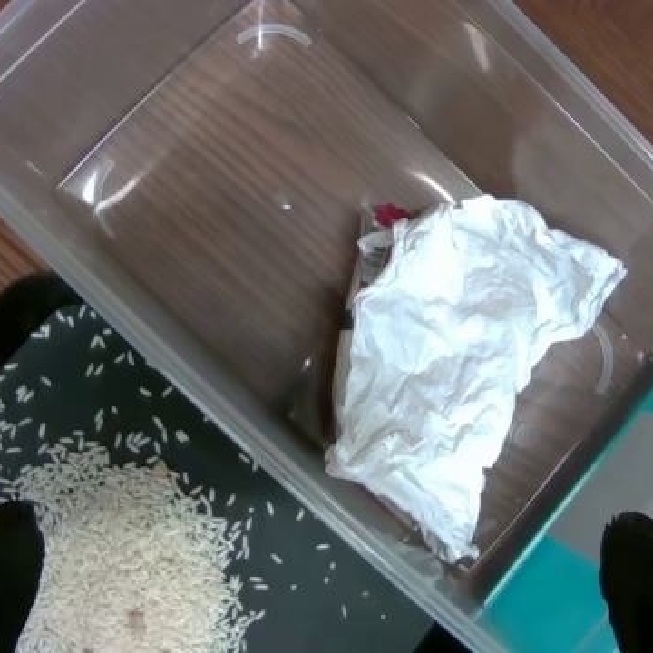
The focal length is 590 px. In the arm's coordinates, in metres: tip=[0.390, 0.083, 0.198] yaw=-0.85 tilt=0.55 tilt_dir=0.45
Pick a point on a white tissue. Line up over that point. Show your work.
White tissue: at (494, 287)
Going straight down, the gripper lands at: (269, 445)
Error right in the picture: about 0.108 m
Error up in the picture: about 0.065 m
Picture right, in the arm's axes = (cos(yaw), sin(yaw)) = (cos(-0.85), sin(-0.85)) = (0.660, -0.751)
Picture up, in the arm's axes = (-sin(yaw), cos(yaw)) = (0.751, 0.660)
Move = error right * picture right + error up * picture up = 0.108 * (0.660, -0.751) + 0.065 * (0.751, 0.660) = (0.120, -0.038) m
New position = tip + move = (0.390, 0.083) + (0.120, -0.038) = (0.510, 0.045) m
Length of the move = sqrt(0.120^2 + (-0.038)^2) = 0.126 m
Lined up to begin with (within 0.02 m)? 0.126 >= 0.02, so no
